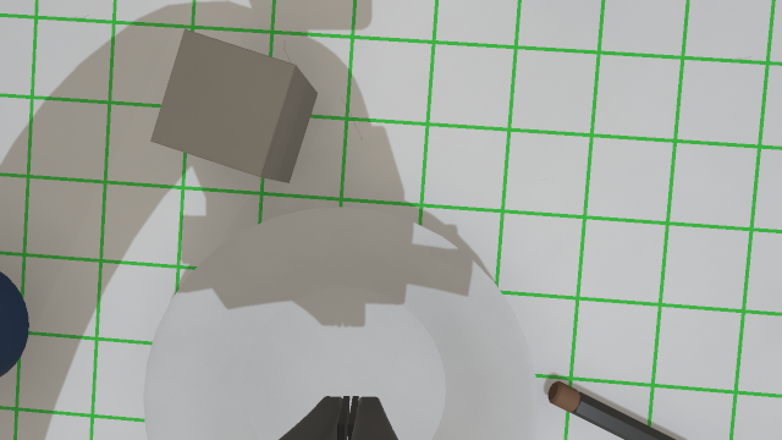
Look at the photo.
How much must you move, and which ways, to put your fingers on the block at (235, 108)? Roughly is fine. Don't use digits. left four centimetres, up ten centimetres and forward one centimetre
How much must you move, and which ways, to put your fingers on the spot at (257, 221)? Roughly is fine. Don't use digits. left four centimetres, up six centimetres and forward five centimetres
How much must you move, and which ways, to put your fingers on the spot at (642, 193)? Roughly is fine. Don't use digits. right twelve centimetres, up seven centimetres and forward five centimetres
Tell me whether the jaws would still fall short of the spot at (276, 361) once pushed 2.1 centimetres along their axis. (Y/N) Y
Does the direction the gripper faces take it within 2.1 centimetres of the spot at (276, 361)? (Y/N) N
